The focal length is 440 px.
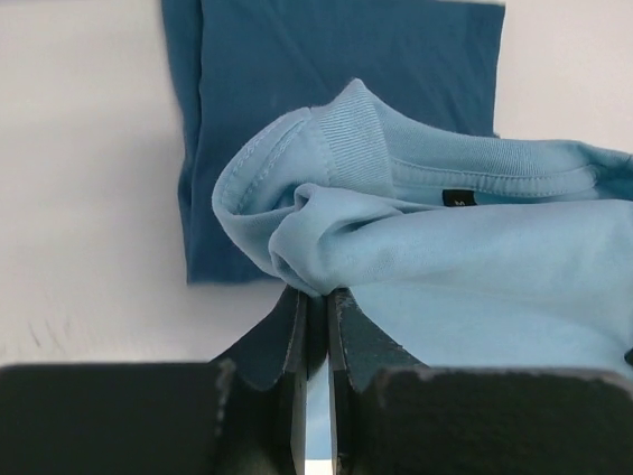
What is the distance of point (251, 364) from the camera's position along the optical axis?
0.076 m

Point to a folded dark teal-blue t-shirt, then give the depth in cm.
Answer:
(333,49), 32.9 cm

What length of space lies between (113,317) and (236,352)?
0.838ft

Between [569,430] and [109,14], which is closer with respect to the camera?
[569,430]

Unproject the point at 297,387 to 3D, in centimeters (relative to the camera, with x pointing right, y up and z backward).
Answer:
(-0.3, -2.5, -7.5)

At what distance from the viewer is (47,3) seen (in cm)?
30.0

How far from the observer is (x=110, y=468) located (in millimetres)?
30

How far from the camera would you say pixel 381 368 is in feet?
0.241

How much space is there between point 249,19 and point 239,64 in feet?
0.111

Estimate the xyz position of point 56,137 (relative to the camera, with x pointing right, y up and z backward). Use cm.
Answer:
(-17.7, 6.8, -29.9)

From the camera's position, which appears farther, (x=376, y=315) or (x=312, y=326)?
(x=376, y=315)

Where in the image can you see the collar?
[350,128]

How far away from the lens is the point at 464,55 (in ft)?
1.182

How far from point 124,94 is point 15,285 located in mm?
148

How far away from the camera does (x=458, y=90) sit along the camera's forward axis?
0.361m

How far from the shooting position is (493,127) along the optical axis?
0.382 m

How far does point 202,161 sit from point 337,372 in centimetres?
25.9

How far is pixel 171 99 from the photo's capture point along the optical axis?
31.7 cm

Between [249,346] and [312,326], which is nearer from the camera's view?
[249,346]
